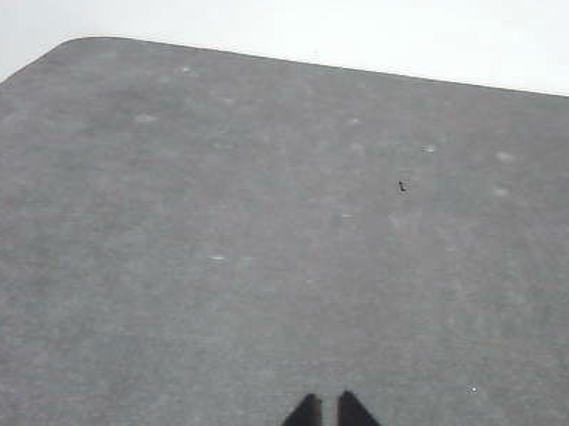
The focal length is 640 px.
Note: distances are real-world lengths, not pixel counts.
(1) Point [470, 333] is how far from point [106, 163]?
Solution: 28.1 cm
(2) What's the camera's distance to point [106, 163]?
Solution: 47.1 cm
(3) How far into the scene is point [96, 312], counting from the camera?
Solution: 32.6 cm
(4) At what distance from the camera does point [128, 269] appear?
Solution: 36.0 cm
